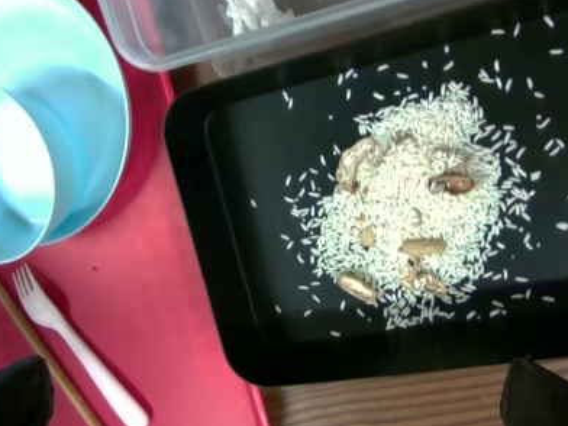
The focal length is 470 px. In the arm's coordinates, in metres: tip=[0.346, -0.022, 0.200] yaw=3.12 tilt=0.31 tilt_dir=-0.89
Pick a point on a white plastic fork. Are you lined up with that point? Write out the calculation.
White plastic fork: pixel (41, 309)
Going straight down, the gripper lands at: (345, 202)
Gap right in the image ≈ -0.226 m
Gap up in the image ≈ -0.093 m
Image right, in the arm's axes = (cos(yaw), sin(yaw)) = (cos(3.12), sin(3.12)) = (-1.000, 0.022)
Image up, in the arm's axes = (-sin(yaw), cos(yaw)) = (-0.022, -1.000)
Move = gap right × image right + gap up × image up = -0.226 × (-1.000, 0.022) + (-0.093) × (-0.022, -1.000) = (0.228, 0.088) m
Target = tip + move = (0.346, -0.022) + (0.228, 0.088) = (0.574, 0.066) m
Length of the move = √(0.228² + 0.088²) = 0.244 m
Lined up (within 0.02 m)? 0.244 ≥ 0.02, so no
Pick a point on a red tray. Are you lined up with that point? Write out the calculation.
Red tray: pixel (122, 274)
Going straight down, the gripper lands at: (345, 202)
Gap right in the image ≈ -0.160 m
Gap up in the image ≈ -0.062 m
Image right, in the arm's axes = (cos(yaw), sin(yaw)) = (cos(3.12), sin(3.12)) = (-1.000, 0.022)
Image up, in the arm's axes = (-sin(yaw), cos(yaw)) = (-0.022, -1.000)
Move = gap right × image right + gap up × image up = -0.160 × (-1.000, 0.022) + (-0.062) × (-0.022, -1.000) = (0.161, 0.058) m
Target = tip + move = (0.346, -0.022) + (0.161, 0.058) = (0.507, 0.036) m
Length of the move = √(0.161² + 0.058²) = 0.171 m
Lined up (within 0.02 m)? 0.171 ≥ 0.02, so no
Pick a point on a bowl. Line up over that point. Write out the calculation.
Bowl: pixel (2, 32)
Going straight down, the gripper lands at: (345, 202)
Gap right in the image ≈ -0.236 m
Gap up in the image ≈ 0.108 m
Image right, in the arm's axes = (cos(yaw), sin(yaw)) = (cos(3.12), sin(3.12)) = (-1.000, 0.022)
Image up, in the arm's axes = (-sin(yaw), cos(yaw)) = (-0.022, -1.000)
Move = gap right × image right + gap up × image up = -0.236 × (-1.000, 0.022) + 0.108 × (-0.022, -1.000) = (0.234, -0.113) m
Target = tip + move = (0.346, -0.022) + (0.234, -0.113) = (0.580, -0.135) m
Length of the move = √(0.234² + (-0.113)²) = 0.260 m
Lined up already (within 0.02 m)? 0.260 ≥ 0.02, so no
